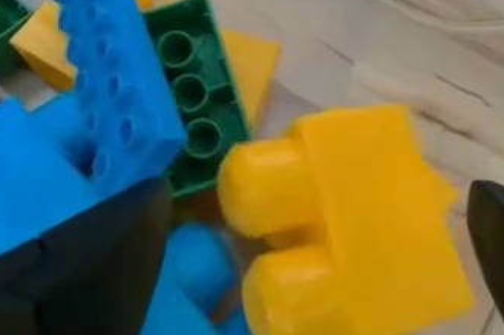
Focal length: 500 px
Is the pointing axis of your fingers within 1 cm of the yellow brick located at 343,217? no
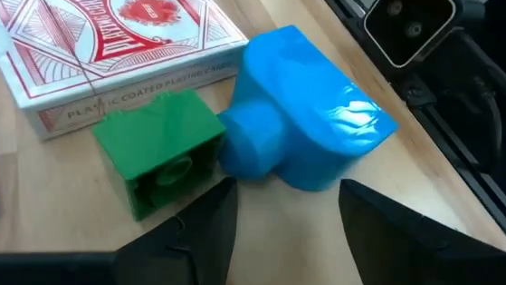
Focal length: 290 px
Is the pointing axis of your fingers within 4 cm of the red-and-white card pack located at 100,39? no
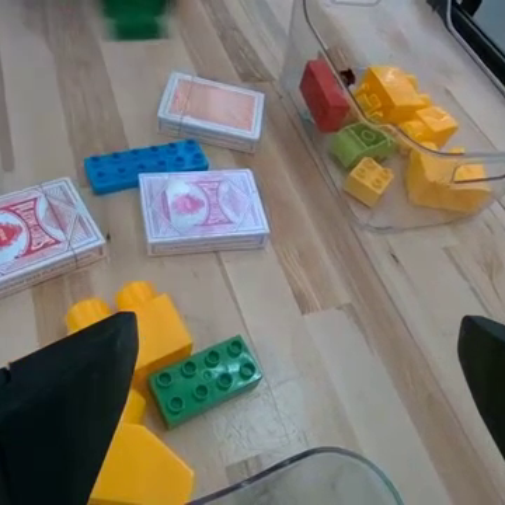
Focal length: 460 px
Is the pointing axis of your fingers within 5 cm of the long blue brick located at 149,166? no
